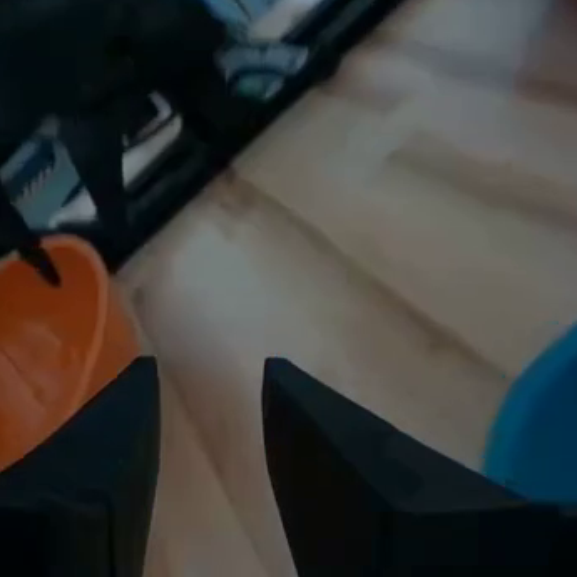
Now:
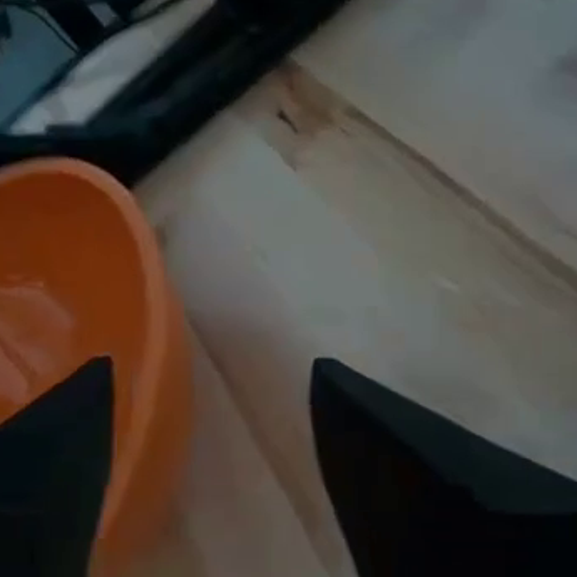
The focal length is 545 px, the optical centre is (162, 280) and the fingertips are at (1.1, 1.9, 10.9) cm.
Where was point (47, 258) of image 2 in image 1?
[51, 306]
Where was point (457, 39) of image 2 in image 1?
[334, 145]
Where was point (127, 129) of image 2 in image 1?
[119, 219]
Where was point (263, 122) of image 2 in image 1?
[211, 211]
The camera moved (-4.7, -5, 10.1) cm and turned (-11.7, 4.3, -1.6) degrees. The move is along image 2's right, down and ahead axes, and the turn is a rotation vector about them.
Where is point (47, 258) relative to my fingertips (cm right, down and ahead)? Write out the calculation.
In image 1: (51, 306)
Lens distortion: small
With the camera's turn undone = (51, 306) rotated by (11.7, -4.3, 1.6) degrees = (7, 190)
Parallax in y = 190 - 258 = -68 px
Pixels from centre = 190 - 280 = -90 px
Depth = (focal length × move down - pixels from centre × move ahead) / parallax = (545 × (-5) - (-90) × 10.1) / (-68) = (-2725 - (-909)) / (-68) = -1816 / (-68) = 26.7 cm
Right of the camera = (x - centre x) × depth / focal length = (47 - 162) × 26.7 / 545 = -5.6 cm
Down from the camera = (y - centre y) × depth / focal length = (258 - 280) × 26.7 / 545 = -1.1 cm
From the fingertips = (right, down, depth) - fingertips = (-5.6, -1.1, 26.7) - (1.1, 1.9, 10.9) = (-6.7, -3.0, 15.8) cm
Between the fingers? no
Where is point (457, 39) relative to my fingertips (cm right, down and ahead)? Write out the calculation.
In image 1: (334, 145)
Lens distortion: small
With the camera's turn undone = (334, 145) rotated by (11.7, -4.3, 1.6) degrees = (306, 28)
Parallax in x = 306 - 457 = -151 px
Pixels from centre = 306 - 162 = 144 px
Depth = (focal length × move right - pixels from centre × move ahead) / parallax = (545 × (-4.7) - 144 × 10.1) / (-151) = (-2561.5 - 1454.4) / (-151) = -4015.9 / (-151) = 26.6 cm
Right of the camera ≈ 14.6 cm
Down from the camera ≈ -11.9 cm
From the fingertips = (right, down, depth) - fingertips = (14.6, -11.9, 26.6) - (1.1, 1.9, 10.9) = (13.5, -13.8, 15.7) cm
Between the fingers? no
